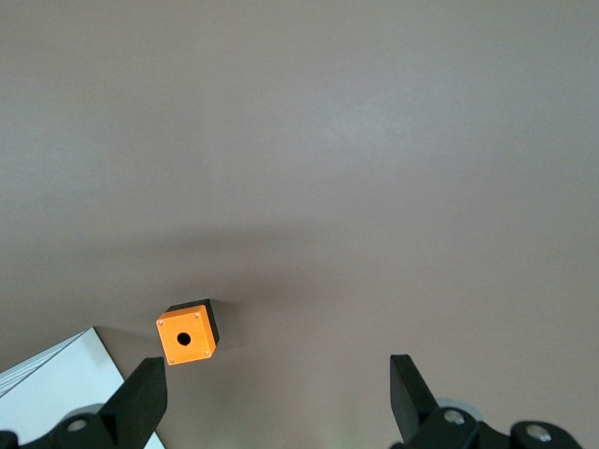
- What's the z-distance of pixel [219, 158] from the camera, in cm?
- Roughly 62 cm from the viewpoint.
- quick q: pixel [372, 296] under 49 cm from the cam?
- No.
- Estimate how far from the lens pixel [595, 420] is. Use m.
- The camera is 0.68 m from pixel [595, 420].
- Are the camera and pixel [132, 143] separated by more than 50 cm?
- Yes.
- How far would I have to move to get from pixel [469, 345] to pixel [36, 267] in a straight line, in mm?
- About 759 mm apart.
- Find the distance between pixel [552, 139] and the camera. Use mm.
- It's 606 mm away.
